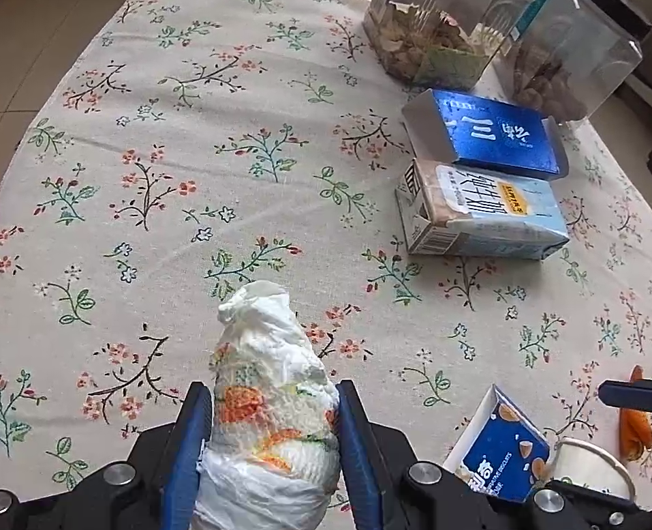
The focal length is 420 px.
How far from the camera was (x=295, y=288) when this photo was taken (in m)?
0.229

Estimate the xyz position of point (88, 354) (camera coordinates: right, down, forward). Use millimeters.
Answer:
(-119, 44, 184)

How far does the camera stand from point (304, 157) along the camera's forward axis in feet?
0.868

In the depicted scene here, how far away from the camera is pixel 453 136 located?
0.253 meters

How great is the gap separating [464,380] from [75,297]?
225mm

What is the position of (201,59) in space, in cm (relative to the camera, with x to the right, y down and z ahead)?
(-8.9, -15.7, 28.1)

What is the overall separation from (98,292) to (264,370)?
15.1 centimetres

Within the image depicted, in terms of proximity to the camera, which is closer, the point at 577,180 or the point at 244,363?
the point at 244,363

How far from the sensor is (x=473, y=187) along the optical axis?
0.250 m

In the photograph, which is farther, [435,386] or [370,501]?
[435,386]

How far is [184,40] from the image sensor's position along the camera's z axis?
290mm

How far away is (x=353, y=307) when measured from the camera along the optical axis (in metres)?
0.233

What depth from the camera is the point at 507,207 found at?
25.1cm

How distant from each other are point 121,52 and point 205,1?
9.2 cm

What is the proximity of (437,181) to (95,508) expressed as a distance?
232 millimetres

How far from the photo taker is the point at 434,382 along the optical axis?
22.9cm

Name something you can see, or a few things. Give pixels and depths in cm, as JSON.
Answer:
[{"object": "floral tablecloth", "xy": [212, 127], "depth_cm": 25.9}]

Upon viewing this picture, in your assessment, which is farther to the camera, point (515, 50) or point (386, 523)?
point (515, 50)
